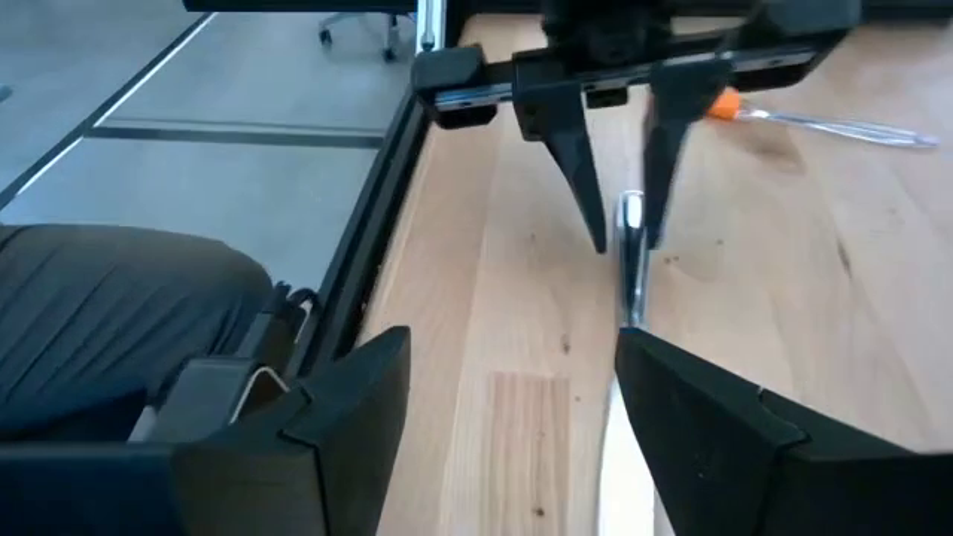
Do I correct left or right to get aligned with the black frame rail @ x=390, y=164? Left.
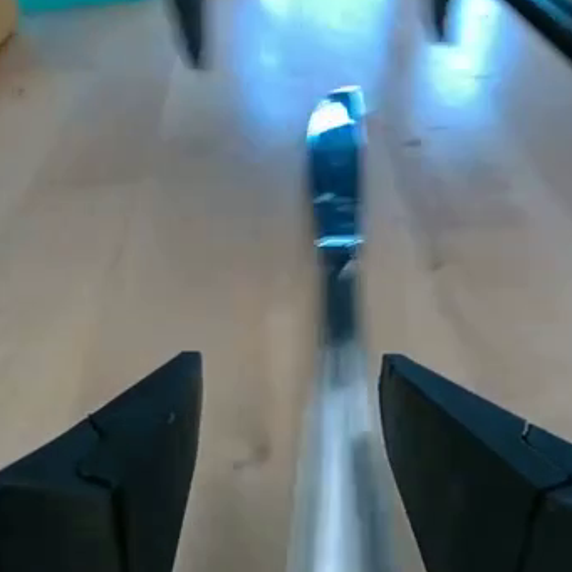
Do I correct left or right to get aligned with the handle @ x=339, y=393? Right.
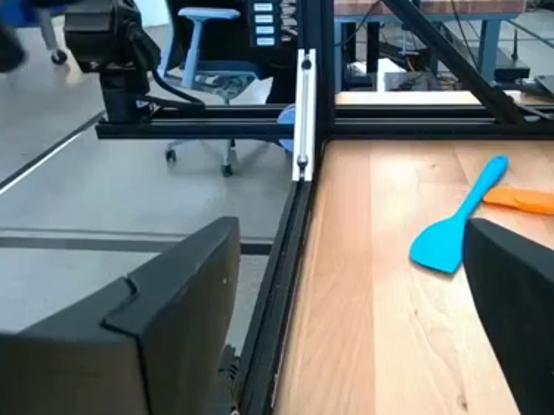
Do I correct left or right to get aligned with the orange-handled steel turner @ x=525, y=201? Right.
